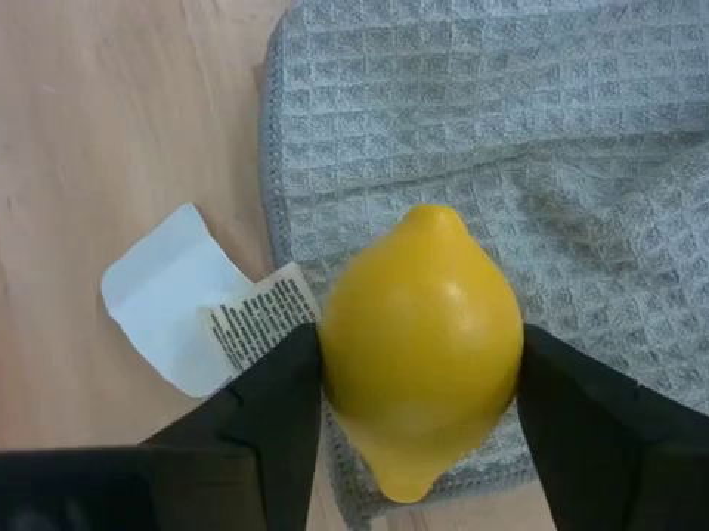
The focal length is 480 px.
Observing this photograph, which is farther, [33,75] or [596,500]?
[33,75]

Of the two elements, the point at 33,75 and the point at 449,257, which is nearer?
the point at 449,257

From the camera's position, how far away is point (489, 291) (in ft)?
0.291

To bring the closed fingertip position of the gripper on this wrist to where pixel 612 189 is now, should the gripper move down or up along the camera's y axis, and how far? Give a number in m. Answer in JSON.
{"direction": "up", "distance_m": 0.037}

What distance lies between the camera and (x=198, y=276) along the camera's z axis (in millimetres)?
129

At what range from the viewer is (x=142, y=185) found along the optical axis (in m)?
0.148

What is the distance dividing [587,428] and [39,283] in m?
0.154

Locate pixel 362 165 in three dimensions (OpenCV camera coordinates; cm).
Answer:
(0.2, -2.7, 12.8)

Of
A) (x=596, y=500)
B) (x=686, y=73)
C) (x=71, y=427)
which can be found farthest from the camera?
(x=71, y=427)

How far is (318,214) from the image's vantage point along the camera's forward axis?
5.12 inches

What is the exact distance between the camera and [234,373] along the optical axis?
13.2 cm

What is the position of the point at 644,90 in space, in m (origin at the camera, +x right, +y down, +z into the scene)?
(0.072, -0.043, 0.114)

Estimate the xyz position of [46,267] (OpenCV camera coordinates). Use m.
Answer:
(-0.093, 0.001, 0.151)

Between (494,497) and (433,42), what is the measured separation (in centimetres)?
11.7

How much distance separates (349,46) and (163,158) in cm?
6.6

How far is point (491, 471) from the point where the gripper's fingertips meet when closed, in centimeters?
4.0

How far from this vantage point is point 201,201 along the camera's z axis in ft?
0.474

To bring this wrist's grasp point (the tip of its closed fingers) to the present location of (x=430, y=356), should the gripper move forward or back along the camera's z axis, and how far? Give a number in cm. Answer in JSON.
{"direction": "back", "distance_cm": 2.5}

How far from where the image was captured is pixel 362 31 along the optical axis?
4.77 inches

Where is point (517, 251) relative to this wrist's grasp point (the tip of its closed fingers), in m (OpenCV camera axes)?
(0.024, -0.022, 0.012)

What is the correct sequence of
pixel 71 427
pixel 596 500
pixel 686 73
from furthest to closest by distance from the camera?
1. pixel 71 427
2. pixel 686 73
3. pixel 596 500

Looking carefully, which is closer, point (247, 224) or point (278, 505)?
point (278, 505)

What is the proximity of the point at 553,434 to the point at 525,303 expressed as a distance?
45mm

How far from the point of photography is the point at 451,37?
0.116 m

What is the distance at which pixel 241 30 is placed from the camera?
0.148 m

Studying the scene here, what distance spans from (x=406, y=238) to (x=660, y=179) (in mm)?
67

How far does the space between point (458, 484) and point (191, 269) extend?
0.089m
